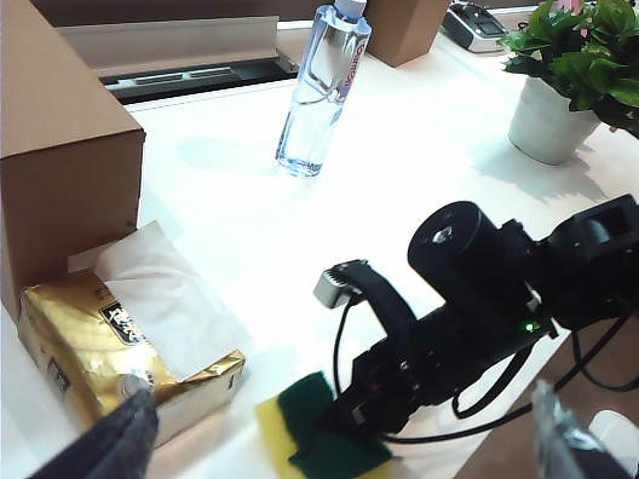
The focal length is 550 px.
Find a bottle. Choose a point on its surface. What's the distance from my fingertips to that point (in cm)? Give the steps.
Where the fingertips would meet: at (343, 410), depth ~ 9.5 cm
Bottle: at (322, 82), depth ~ 61.5 cm
Forward = object depth - fingertip depth = 61.5 - 9.5 = 52.0 cm
Right of the fingertips ~ -7.5 cm
Down from the fingertips ~ -15.8 cm
Distance = sqrt(forward**2 + right**2 + down**2) = sqrt(52.0**2 + (-7.5)**2 + (-15.8)**2) = 54.9 cm
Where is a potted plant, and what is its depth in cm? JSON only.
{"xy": [582, 69], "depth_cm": 80.4}
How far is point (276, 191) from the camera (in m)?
0.66
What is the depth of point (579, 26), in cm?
88.2
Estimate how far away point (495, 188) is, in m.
0.84
